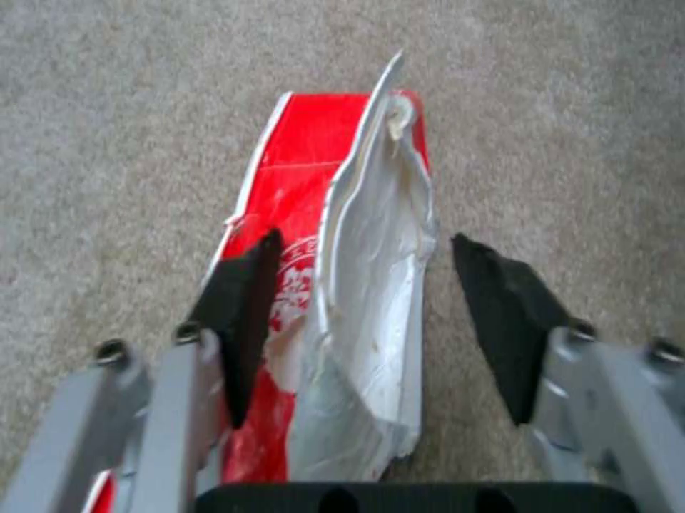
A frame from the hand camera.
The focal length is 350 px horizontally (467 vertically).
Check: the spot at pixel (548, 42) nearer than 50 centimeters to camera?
Yes
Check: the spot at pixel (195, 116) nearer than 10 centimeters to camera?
No
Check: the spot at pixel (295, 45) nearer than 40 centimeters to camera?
Yes
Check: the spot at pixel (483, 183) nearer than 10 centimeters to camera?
No
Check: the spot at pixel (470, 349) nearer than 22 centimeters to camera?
Yes
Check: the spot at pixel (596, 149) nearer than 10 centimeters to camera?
No
